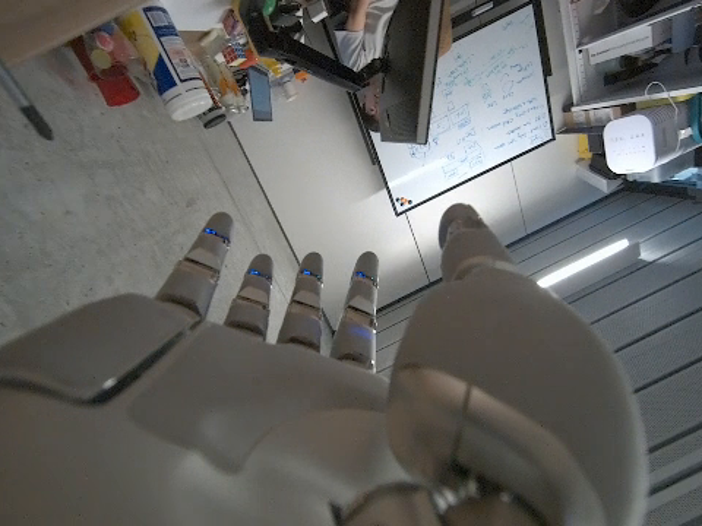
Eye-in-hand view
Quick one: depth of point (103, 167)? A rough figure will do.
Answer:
Maybe 72 centimetres.
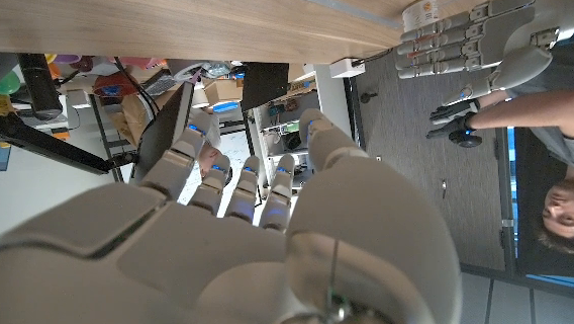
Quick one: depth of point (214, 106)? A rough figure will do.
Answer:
Maybe 124 centimetres.
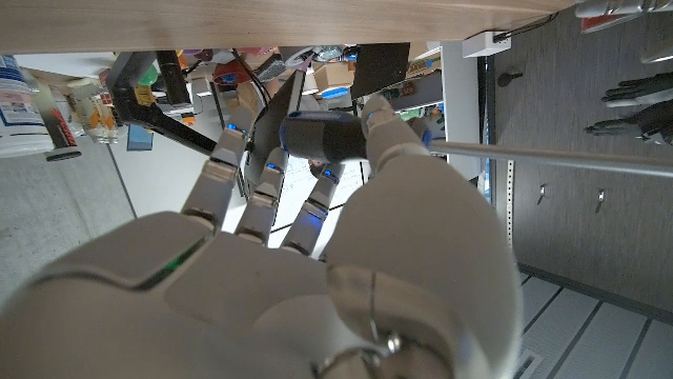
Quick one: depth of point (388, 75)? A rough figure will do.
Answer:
Maybe 76 centimetres.
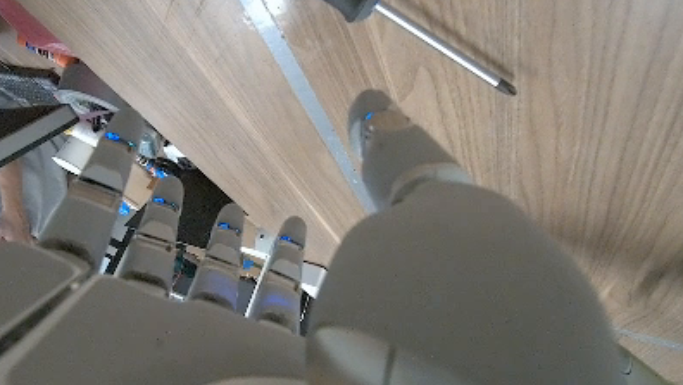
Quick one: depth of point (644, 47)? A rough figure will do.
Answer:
Maybe 22 centimetres.
